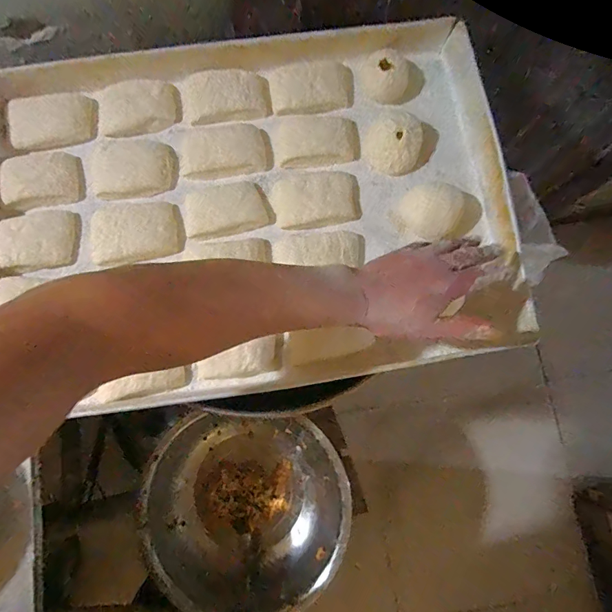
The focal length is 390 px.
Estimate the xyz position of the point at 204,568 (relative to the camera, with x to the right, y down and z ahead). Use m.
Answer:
(-0.197, 0.504, 0.742)

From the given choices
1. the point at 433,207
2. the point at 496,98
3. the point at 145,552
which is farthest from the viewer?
the point at 496,98

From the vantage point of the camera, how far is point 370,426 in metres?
1.281

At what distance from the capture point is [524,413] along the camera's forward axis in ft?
4.332

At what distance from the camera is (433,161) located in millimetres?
514

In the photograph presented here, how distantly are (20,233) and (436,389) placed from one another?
3.885 feet

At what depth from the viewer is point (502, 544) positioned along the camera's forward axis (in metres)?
1.337

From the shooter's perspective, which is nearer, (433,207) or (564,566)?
(433,207)

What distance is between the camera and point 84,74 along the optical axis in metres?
0.492

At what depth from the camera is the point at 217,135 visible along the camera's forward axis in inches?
19.86

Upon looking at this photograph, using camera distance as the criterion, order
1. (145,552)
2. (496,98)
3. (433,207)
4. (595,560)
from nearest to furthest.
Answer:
(433,207), (145,552), (496,98), (595,560)

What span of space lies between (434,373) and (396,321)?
3.292 ft

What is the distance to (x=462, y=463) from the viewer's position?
1.316 m

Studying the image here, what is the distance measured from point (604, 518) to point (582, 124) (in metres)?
1.107

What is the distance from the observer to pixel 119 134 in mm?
493

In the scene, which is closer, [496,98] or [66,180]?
[66,180]

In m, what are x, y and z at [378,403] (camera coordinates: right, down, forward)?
(0.229, 0.313, 1.278)

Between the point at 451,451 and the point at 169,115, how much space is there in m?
1.270

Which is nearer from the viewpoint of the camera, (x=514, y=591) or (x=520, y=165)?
(x=520, y=165)

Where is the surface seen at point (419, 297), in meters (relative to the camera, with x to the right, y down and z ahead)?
(0.099, -0.007, 0.354)

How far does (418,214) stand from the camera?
1.590 feet

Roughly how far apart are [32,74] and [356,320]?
1.668 feet

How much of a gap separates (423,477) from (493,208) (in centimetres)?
108.5
